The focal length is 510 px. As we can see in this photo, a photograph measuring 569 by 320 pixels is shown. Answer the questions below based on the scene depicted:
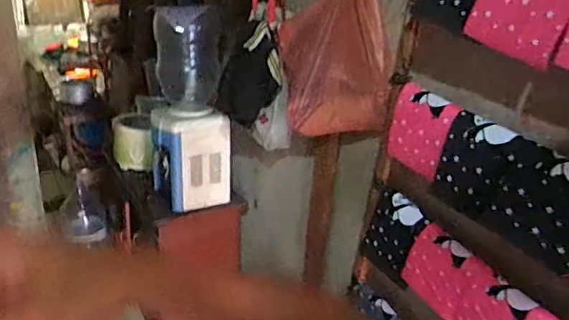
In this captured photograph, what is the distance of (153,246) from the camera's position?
6.660ft

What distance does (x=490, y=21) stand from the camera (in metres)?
0.922

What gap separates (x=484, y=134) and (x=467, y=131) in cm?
3.5

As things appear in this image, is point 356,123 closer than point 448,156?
No

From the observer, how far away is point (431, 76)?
118.1 cm

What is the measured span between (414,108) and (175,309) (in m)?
1.370

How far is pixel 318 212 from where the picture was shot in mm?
1646

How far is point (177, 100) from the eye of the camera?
2.035 m

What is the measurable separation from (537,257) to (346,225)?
714mm

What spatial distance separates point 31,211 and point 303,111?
31.40 inches

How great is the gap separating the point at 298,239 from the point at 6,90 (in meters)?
1.330

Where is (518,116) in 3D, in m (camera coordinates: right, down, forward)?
(0.439, -0.082, 1.030)

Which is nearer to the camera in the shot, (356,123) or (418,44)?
(418,44)

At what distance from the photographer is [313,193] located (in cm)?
163.3

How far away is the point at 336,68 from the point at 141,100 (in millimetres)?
1530

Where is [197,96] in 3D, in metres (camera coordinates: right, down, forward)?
(-0.359, -0.256, 2.043)

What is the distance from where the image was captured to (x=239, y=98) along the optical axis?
171.6 centimetres

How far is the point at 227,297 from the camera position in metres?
1.963

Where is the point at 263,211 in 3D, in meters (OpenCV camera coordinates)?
(-0.092, 0.209, 2.056)

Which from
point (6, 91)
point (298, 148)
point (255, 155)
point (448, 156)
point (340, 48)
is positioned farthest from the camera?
point (255, 155)

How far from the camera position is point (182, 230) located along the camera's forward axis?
1980 mm

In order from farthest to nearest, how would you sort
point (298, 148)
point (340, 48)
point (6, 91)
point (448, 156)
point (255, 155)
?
point (255, 155), point (298, 148), point (340, 48), point (448, 156), point (6, 91)

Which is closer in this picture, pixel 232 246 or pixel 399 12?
pixel 399 12
